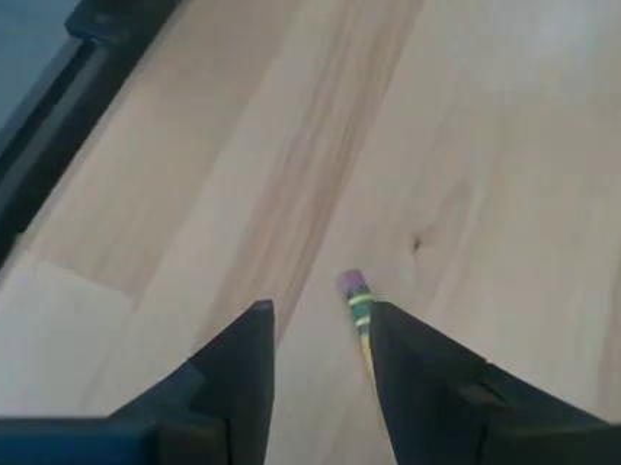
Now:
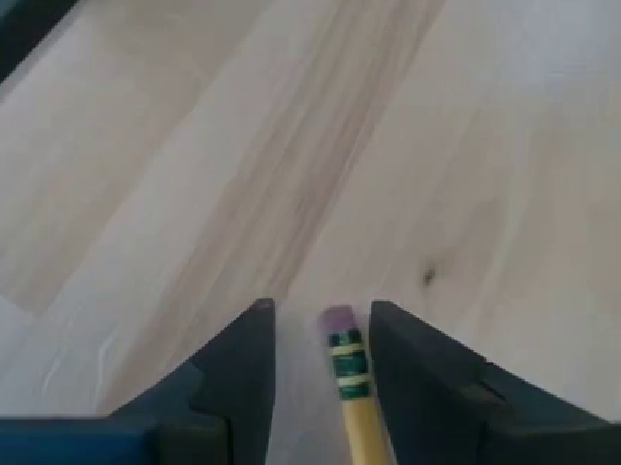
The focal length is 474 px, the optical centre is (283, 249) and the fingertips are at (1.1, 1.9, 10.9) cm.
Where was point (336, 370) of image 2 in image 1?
[354, 316]
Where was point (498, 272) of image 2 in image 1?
[468, 239]
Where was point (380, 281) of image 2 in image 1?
[380, 250]
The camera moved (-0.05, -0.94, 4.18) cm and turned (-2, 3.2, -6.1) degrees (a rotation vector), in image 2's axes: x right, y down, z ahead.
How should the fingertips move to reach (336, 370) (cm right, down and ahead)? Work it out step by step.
In image 1: (354, 316)
Lens distortion: small
Without the rotation = (354, 316) rotated by (2, -3.2, 6.1) degrees = (320, 305)
Shift in y = 305 − 370 = -65 px
Pixels from centre = 305 − 249 = 56 px
Depth = (focal length × move down − pixels from centre × move ahead) / shift = (474 × (-0.94) − 56 × 4.18) / (-65) = (-445.56 − 234.08) / (-65) = -679.64 / (-65) = 10.5 cm
Right of the camera = (x − centre x) × depth / focal length = (336 − 283) × 10.5 / 474 = 1.2 cm
Down from the camera = (y − centre y) × depth / focal length = (370 − 249) × 10.5 / 474 = 2.7 cm
Offset = (right, down, depth) − fingertips = (1.2, 2.7, 10.5) − (1.1, 1.9, 10.9) = (0.1, 0.8, -0.4) cm
Is that point where the fingertips would close? yes
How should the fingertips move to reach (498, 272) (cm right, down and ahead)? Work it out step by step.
In image 1: (468, 239)
Lens distortion: small
Without the rotation = (468, 239) rotated by (2, -3.2, 6.1) degrees = (439, 241)
Shift in x = 439 − 498 = -59 px
Pixels from centre = 439 − 283 = 156 px
Depth = (focal length × move right − pixels from centre × move ahead) / shift = (474 × (-0.05) − 156 × 4.18) / (-59) = (-23.7 − 652.08) / (-59) = -675.78 / (-59) = 11.5 cm
Right of the camera = (x − centre x) × depth / focal length = (498 − 283) × 11.5 / 474 = 5.2 cm
Down from the camera = (y − centre y) × depth / focal length = (272 − 249) × 11.5 / 474 = 0.6 cm
Offset = (right, down, depth) − fingertips = (5.2, 0.6, 11.5) − (1.1, 1.9, 10.9) = (4.1, -1.3, 0.6) cm
Is that point where the fingertips would close? maybe
